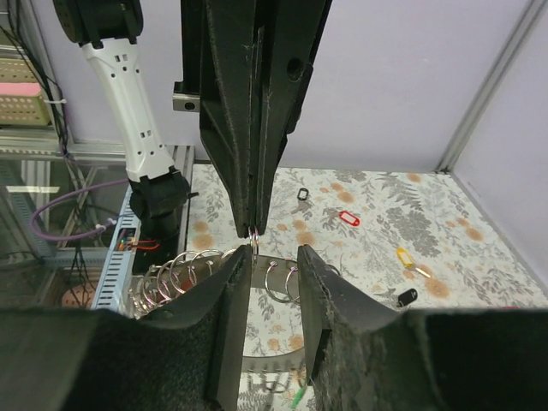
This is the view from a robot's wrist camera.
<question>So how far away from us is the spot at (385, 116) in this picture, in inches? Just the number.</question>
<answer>34.2</answer>
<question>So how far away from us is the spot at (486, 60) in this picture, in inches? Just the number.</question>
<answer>31.2</answer>
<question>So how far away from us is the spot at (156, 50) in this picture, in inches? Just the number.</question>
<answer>27.3</answer>
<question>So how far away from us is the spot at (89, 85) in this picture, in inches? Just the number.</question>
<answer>28.6</answer>
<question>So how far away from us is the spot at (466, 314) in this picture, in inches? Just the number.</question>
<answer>1.3</answer>
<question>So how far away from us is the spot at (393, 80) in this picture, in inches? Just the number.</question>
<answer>31.6</answer>
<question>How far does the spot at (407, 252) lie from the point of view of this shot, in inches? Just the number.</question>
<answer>27.2</answer>
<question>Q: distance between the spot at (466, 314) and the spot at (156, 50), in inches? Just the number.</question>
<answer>31.2</answer>
